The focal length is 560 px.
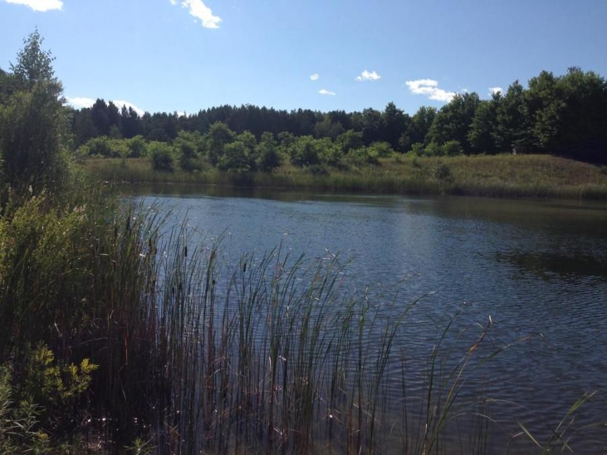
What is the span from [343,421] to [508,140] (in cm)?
7376

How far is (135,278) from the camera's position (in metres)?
5.69

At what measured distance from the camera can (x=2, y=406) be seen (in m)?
3.48

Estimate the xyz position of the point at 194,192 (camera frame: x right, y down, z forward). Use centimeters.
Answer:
(-800, -258, 4131)

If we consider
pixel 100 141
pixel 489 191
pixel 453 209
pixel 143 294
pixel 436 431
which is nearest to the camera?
pixel 436 431

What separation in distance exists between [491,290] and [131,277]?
953 centimetres

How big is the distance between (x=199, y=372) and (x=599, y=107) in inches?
2984

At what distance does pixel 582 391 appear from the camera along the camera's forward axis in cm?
722

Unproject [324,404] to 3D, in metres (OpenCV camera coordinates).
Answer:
(0.22, 1.88, 5.98)

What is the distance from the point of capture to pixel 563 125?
2685 inches

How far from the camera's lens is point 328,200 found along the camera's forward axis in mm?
38938

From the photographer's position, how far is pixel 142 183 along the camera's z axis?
151ft

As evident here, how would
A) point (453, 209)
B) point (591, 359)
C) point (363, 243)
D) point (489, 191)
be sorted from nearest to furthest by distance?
1. point (591, 359)
2. point (363, 243)
3. point (453, 209)
4. point (489, 191)

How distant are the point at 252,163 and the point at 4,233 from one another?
53955mm

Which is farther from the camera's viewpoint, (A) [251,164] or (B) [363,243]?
(A) [251,164]

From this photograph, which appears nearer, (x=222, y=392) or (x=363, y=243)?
(x=222, y=392)

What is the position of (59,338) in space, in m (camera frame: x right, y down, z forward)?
(-2.16, 0.98, 4.98)

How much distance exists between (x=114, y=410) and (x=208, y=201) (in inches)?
1118

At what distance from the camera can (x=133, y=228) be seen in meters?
6.41

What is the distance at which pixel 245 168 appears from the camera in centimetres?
5703

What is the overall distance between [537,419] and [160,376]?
4.19 m

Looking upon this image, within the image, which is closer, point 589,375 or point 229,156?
point 589,375

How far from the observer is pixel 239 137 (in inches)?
2549
